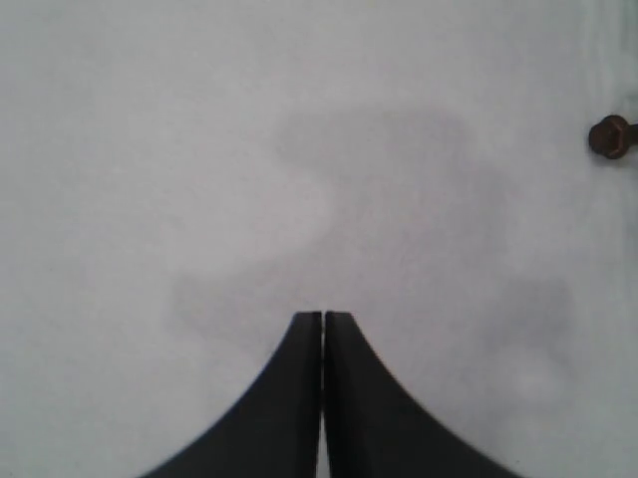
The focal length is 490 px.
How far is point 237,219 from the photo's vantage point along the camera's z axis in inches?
9.29

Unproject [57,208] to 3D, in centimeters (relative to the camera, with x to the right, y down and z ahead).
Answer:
(-12.3, -0.4, 23.2)

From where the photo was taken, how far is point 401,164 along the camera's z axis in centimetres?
25.2

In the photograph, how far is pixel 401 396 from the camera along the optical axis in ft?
0.26

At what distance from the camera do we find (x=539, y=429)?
20.7cm

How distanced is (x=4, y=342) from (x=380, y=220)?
173 mm

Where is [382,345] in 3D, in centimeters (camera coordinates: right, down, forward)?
(2.8, 5.6, 21.7)

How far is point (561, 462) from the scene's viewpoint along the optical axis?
0.20 metres

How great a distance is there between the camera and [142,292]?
22.0 centimetres

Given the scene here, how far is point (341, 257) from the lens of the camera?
23.1cm

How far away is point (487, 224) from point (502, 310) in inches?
1.65

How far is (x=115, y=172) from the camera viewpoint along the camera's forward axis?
0.24 m

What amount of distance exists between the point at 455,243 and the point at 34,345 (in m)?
0.19

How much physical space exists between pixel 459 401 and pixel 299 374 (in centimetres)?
14.8

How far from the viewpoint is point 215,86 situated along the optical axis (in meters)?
0.26

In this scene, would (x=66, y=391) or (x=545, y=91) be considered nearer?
(x=66, y=391)

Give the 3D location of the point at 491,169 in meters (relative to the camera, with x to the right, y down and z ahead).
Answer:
(0.088, -0.025, 0.253)

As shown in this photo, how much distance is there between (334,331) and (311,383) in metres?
0.02

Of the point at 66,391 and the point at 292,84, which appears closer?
the point at 66,391

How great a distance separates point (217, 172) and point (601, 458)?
210 mm
